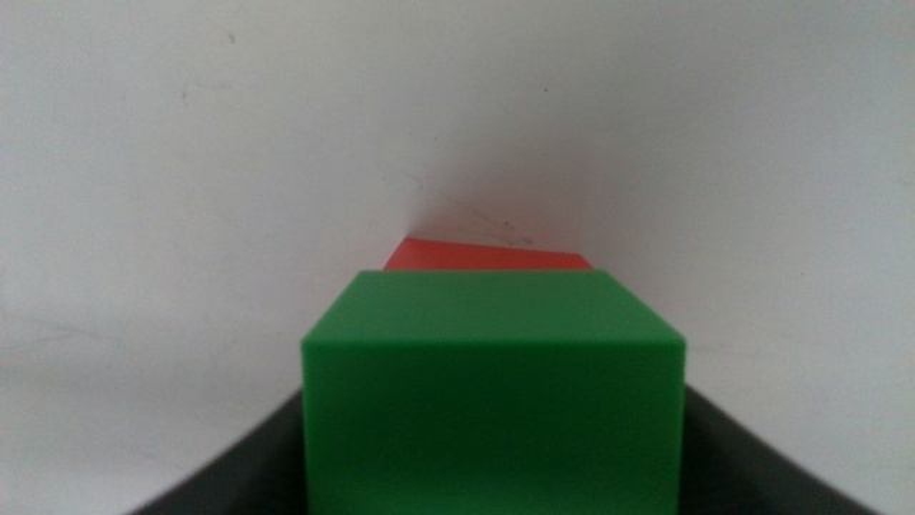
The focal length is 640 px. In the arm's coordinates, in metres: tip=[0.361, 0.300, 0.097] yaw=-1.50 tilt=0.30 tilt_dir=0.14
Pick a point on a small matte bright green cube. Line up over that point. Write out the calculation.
Small matte bright green cube: at (493, 378)
Where the gripper would land: (488, 434)
Error right in the picture ≈ 0.000 m
Error up in the picture ≈ 0.018 m
Picture right, in the arm's axes = (cos(yaw), sin(yaw)) = (cos(-1.50), sin(-1.50)) = (0.071, -0.997)
Picture up, in the arm's axes = (-sin(yaw), cos(yaw)) = (0.997, 0.071)
Move = error right · picture right + error up · picture up = 0.000 · (0.071, -0.997) + 0.018 · (0.997, 0.071) = (0.018, 0.001) m
New position = tip + move = (0.361, 0.300) + (0.018, 0.001) = (0.379, 0.301) m
Length of the move = √(0.018² + 0.001²) = 0.018 m
Lined up already (within 0.02 m)? 0.018 < 0.02, so yes
